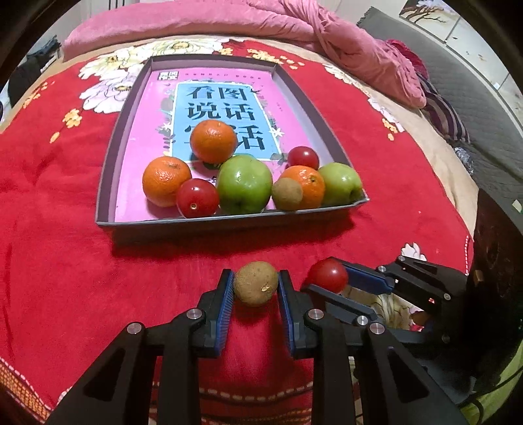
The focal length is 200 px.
Does nudging the kiwi on its right side, as the camera sees it, move it farther or closer, relative to the pink book? closer
If image x increased to the left instead, would the x of the kiwi minus the x of the pink book be positive or negative? negative
A puck slides from the tray located at (108, 170) horizontally toward the left border of the image. Will it go over the image's central vertical line? no
Cutting a taut straight cable from the camera to each object, which object, the pink book or the kiwi, gets the longer cable? the pink book
Calling sorted(objects, key=lambda o: o.y) on pixel coordinates with y pointing down, which is first, the kiwi or the pink book? the pink book
If the photo is rotated 90 degrees clockwise, which ends up farther right: the pink book or the kiwi? the pink book
